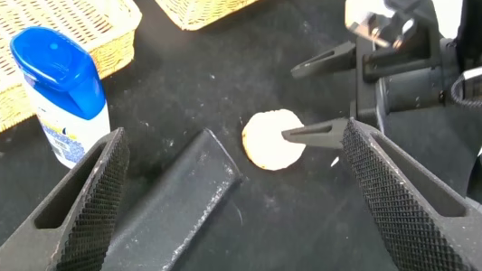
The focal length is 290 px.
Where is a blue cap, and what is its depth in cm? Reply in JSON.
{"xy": [56, 64], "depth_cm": 16.3}
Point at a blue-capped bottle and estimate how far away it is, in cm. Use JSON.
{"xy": [64, 88], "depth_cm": 16.5}
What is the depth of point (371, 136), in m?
0.112
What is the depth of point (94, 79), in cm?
17.9
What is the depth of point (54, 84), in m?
0.162
